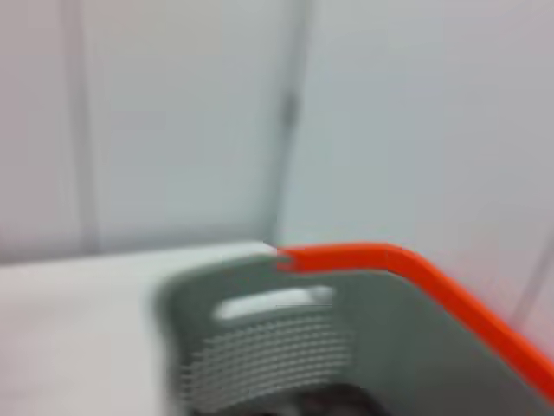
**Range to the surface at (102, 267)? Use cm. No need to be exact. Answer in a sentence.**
From where the picture was taken, the surface at (102, 267) is about 65 centimetres away.

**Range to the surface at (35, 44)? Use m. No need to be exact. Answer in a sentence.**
Looking through the camera, the surface at (35, 44) is about 0.54 metres away.

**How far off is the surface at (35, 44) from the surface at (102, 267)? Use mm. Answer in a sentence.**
As the crow flies, the surface at (102, 267) to the surface at (35, 44) is 265 millimetres.

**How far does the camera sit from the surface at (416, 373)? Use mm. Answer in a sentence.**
From the viewpoint of this photo, the surface at (416, 373) is 475 millimetres away.

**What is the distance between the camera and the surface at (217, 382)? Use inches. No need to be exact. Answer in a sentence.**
The camera is separated from the surface at (217, 382) by 19 inches.

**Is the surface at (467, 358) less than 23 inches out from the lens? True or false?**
true

